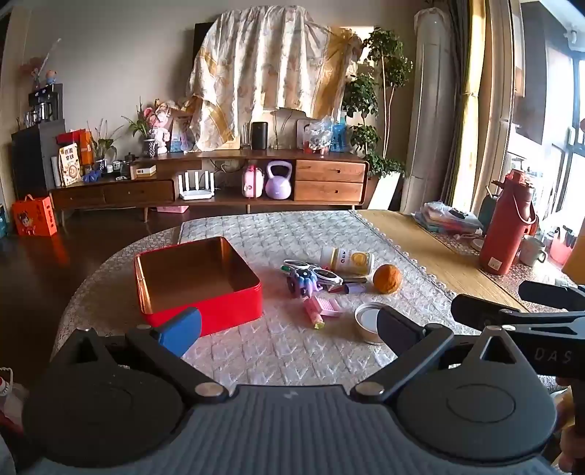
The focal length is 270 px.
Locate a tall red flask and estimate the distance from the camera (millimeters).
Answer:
[506, 227], 507 millimeters

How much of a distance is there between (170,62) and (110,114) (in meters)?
0.644

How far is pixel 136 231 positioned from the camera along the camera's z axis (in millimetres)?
1727

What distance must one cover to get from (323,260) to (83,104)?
7.953ft

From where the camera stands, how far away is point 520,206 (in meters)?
0.463

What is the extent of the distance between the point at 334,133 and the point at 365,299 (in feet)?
6.046

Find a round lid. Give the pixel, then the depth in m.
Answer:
[369,322], 0.396 m

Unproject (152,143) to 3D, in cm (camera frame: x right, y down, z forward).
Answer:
(-98.8, -72.0, 170.7)

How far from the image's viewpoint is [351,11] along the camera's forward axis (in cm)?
151.9

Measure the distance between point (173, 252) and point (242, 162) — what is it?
1755mm

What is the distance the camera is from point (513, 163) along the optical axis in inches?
56.68

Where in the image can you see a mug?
(532, 250)

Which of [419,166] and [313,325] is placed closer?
[313,325]

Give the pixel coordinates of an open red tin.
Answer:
(205, 311)

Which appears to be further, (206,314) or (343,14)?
(343,14)

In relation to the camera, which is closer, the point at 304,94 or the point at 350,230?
the point at 350,230

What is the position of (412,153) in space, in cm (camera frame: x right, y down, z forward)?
(94.6, -69.3, 188.1)

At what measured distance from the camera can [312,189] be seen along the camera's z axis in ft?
6.181

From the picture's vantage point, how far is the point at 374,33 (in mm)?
1420

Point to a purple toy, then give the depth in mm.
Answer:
(304,283), 444 mm

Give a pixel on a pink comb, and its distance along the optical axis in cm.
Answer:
[329, 306], 44.1 cm

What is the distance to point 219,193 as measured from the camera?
1983 millimetres

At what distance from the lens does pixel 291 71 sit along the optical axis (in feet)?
5.515
